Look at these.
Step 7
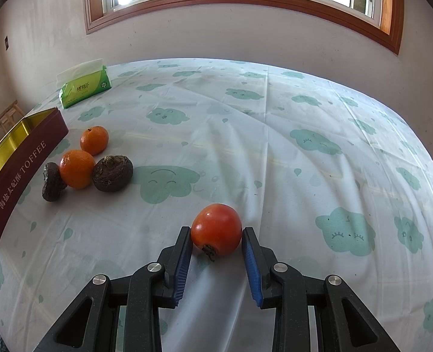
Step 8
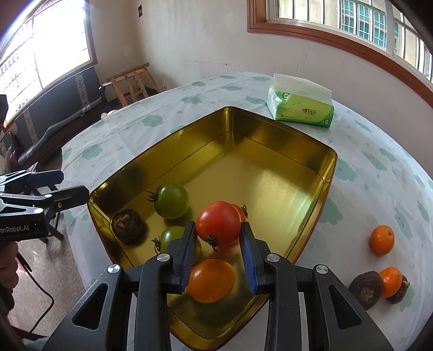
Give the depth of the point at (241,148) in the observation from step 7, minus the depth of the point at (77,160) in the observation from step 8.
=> -6.5 centimetres
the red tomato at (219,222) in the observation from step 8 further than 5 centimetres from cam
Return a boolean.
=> true
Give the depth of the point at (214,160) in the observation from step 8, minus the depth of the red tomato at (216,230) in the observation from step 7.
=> 12.6 centimetres
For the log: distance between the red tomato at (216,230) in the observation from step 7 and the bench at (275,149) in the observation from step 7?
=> 12.5 centimetres
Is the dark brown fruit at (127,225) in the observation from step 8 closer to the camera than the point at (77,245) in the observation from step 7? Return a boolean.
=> false
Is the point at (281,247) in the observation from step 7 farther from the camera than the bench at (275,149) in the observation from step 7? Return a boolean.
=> false
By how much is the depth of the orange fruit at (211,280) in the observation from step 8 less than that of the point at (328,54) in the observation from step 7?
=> 40.2 centimetres
